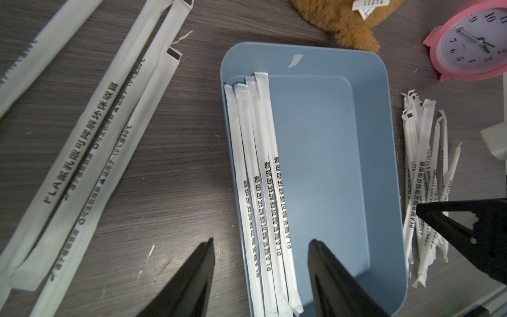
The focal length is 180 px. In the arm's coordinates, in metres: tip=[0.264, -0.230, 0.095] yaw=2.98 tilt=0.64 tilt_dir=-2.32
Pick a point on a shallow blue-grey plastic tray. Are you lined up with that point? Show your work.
Shallow blue-grey plastic tray: at (330, 95)
Going straight down, the gripper lands at: (225, 214)
Error right in the image ~ 0.123 m
Error up in the image ~ 0.121 m
Image right, in the arm's axes = (cos(yaw), sin(yaw)) = (cos(2.98), sin(2.98)) = (-0.987, 0.161)
Image up, in the arm's axes = (-sin(yaw), cos(yaw)) = (-0.161, -0.987)
Move = error right * image right + error up * image up = 0.123 * (-0.987, 0.161) + 0.121 * (-0.161, -0.987) = (-0.141, -0.100) m
Target = tip + move = (0.264, -0.230) + (-0.141, -0.100) = (0.123, -0.330) m
Length of the move = sqrt((-0.141)**2 + (-0.100)**2) = 0.173 m
Lined up (within 0.02 m)? 0.173 >= 0.02, so no
